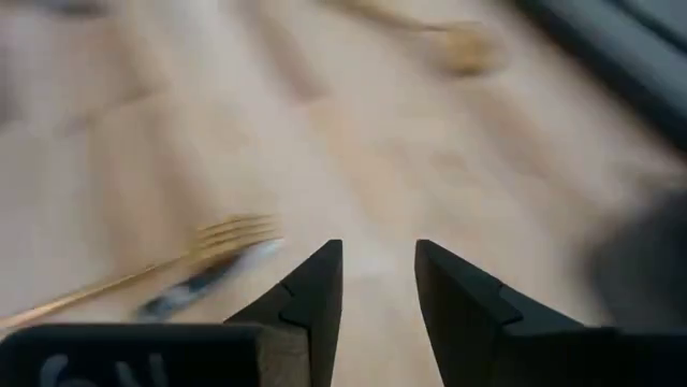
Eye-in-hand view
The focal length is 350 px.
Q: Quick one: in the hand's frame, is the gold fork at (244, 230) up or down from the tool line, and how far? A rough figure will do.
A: The gripper should go 5 cm down.
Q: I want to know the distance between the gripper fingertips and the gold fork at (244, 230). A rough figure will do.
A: It measures 16 cm.
